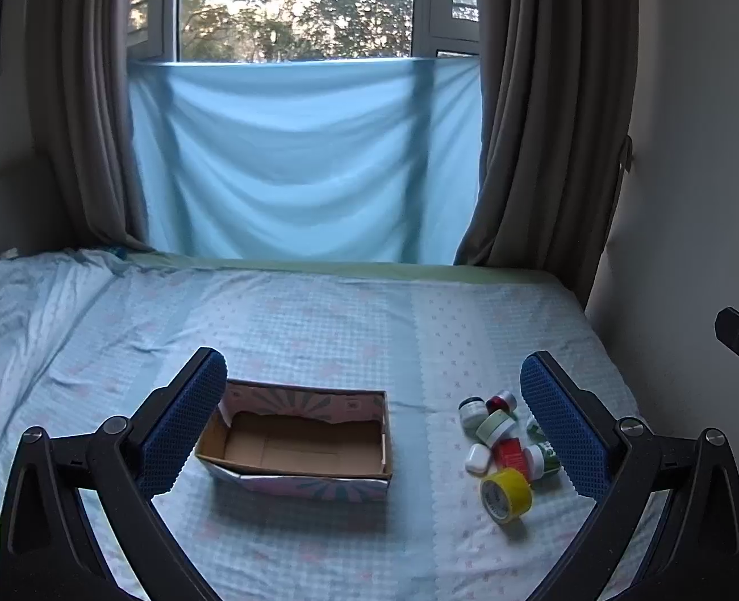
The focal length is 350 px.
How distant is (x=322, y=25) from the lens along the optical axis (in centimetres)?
83.2

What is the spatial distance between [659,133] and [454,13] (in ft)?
2.308

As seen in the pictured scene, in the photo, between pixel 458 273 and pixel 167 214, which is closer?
pixel 458 273

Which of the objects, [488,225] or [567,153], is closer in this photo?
[567,153]

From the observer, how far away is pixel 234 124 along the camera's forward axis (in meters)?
0.993

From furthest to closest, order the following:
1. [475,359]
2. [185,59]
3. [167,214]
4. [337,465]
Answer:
[167,214] → [185,59] → [475,359] → [337,465]

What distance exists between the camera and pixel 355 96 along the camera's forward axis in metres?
0.946

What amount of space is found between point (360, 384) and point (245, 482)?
315 mm

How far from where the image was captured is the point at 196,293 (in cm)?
91.6

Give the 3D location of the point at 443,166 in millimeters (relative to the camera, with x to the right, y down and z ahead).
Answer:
(244, -437, 1075)

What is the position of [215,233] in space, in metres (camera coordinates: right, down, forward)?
(-0.598, -0.243, 1.247)

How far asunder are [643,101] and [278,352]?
1.200 metres

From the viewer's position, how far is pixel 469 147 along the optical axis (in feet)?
3.388

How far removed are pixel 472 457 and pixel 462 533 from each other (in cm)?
14.6

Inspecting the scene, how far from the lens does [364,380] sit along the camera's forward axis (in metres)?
0.724

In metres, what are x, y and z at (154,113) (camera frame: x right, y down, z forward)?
(-0.792, -0.644, 0.957)

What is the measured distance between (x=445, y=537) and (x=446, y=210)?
3.305ft

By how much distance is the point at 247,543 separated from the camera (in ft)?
1.423

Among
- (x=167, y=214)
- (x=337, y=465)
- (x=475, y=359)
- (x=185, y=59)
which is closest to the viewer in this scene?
(x=337, y=465)

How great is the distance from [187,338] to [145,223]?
0.701 meters

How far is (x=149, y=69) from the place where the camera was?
0.847 metres

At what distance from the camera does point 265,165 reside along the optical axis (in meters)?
1.083

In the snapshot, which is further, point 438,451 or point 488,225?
point 488,225
